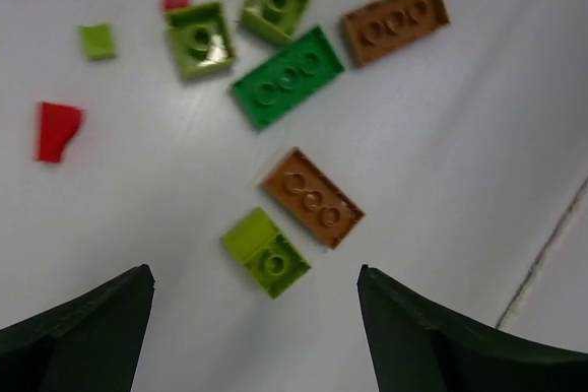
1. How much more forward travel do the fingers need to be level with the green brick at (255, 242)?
2.6 in
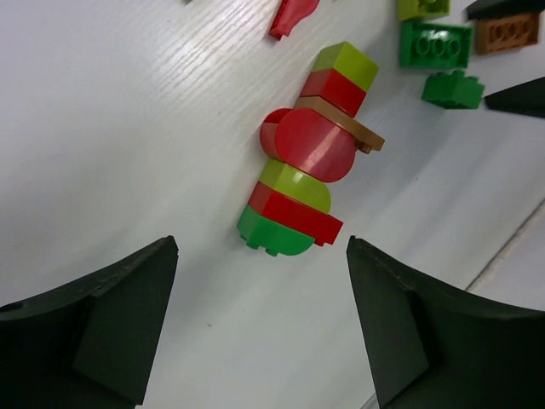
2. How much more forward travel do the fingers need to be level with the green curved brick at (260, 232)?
1.9 in
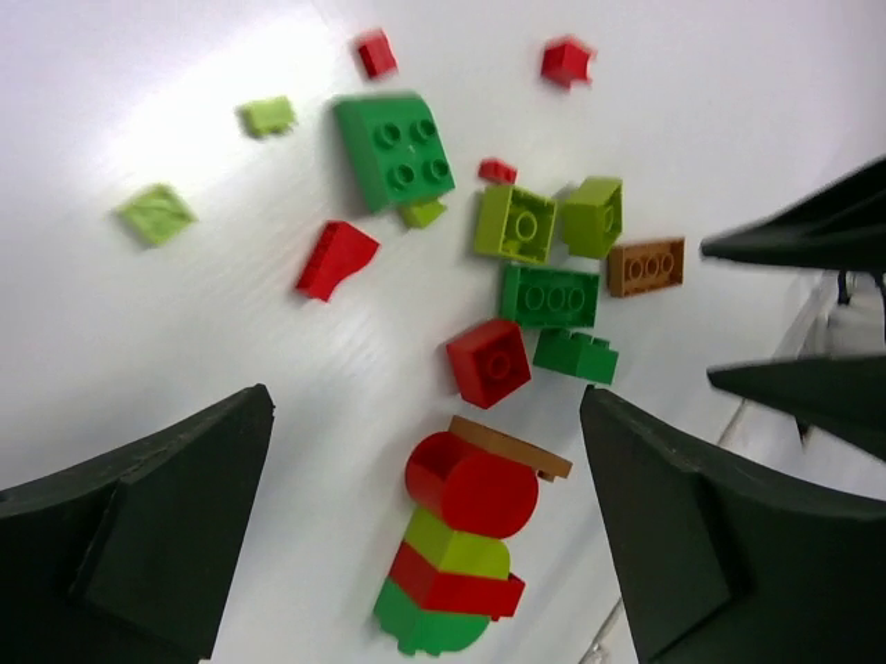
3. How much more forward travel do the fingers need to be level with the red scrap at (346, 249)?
3.2 in
